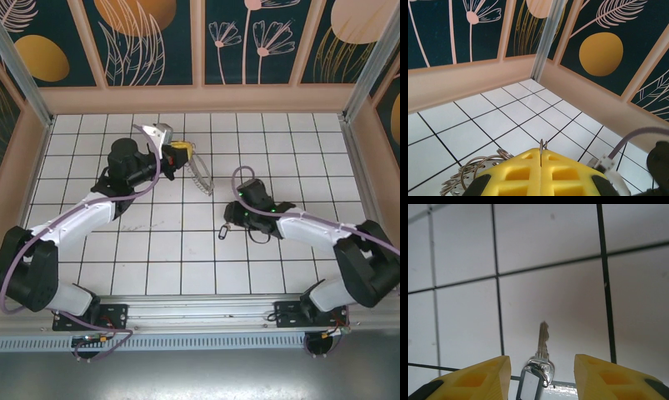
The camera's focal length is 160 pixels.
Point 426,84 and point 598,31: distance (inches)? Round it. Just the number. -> 25
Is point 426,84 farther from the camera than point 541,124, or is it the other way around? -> point 541,124
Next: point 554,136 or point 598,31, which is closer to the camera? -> point 554,136
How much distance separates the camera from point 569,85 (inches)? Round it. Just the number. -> 31
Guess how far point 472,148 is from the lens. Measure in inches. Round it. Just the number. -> 16
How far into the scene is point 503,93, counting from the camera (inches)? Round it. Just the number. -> 25
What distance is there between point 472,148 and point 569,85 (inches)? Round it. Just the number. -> 21
